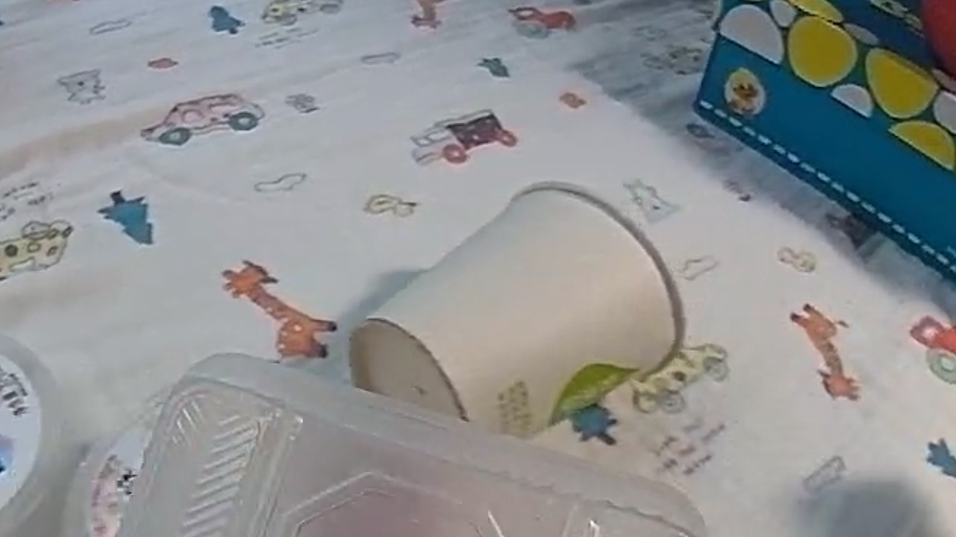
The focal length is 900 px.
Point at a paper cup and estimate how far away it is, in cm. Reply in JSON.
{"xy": [554, 304], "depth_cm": 24.8}
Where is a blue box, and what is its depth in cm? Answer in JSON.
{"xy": [826, 75], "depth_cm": 36.7}
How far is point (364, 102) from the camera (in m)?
0.401
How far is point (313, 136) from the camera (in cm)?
37.7
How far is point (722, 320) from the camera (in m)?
0.335
